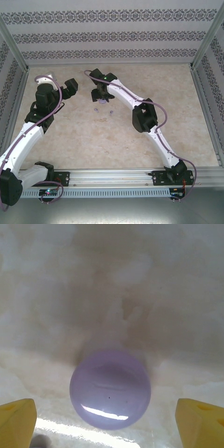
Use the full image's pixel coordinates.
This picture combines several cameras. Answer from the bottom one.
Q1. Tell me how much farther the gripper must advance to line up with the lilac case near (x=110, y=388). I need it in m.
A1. 0.012 metres

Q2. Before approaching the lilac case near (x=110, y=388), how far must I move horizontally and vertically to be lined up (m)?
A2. 0.003 metres right and 0.001 metres up

